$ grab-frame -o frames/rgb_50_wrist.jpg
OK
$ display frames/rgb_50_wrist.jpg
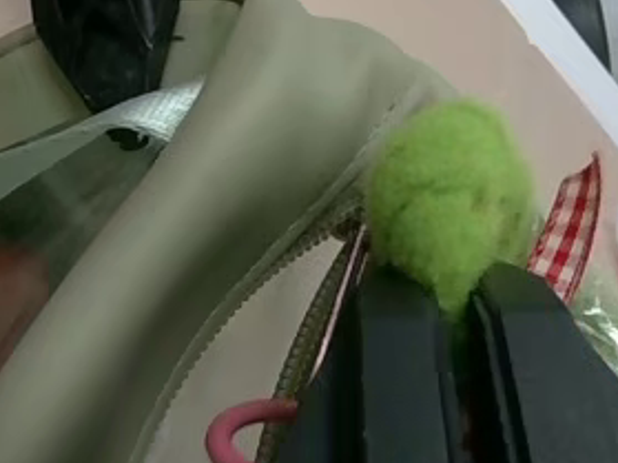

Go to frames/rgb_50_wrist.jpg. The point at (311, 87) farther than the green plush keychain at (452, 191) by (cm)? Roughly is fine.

3cm

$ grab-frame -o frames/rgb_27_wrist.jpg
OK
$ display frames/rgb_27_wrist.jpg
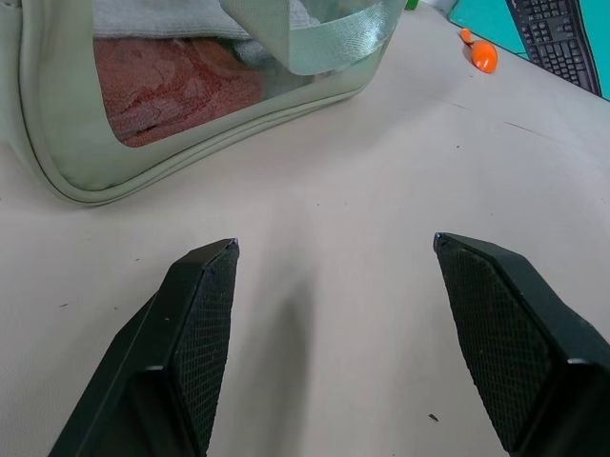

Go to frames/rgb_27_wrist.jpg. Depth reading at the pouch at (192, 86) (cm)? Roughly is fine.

16cm

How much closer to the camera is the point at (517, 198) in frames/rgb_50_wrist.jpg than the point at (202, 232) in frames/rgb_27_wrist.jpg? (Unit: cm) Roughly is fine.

6cm

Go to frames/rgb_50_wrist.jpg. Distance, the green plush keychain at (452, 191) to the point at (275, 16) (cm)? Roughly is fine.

5cm

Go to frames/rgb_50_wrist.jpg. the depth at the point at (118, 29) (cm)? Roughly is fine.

15cm

